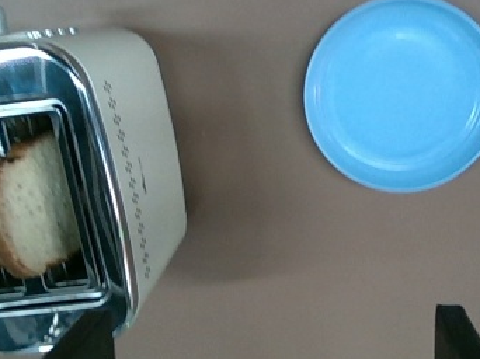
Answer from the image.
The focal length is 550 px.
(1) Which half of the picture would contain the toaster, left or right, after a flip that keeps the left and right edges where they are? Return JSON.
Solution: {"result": "left"}
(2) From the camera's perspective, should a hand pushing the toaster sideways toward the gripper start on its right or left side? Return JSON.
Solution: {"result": "left"}
